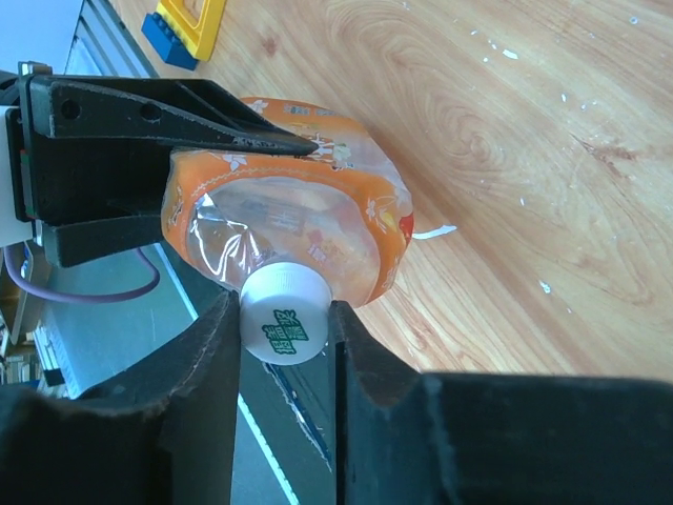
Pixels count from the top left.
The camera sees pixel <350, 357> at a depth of 9.2 cm.
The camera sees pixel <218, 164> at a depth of 17.3 cm.
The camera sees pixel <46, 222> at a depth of 18.8 cm.
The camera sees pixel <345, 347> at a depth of 9.9 cm.
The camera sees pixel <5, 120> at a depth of 17.3 cm.
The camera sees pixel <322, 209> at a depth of 17.4 cm.
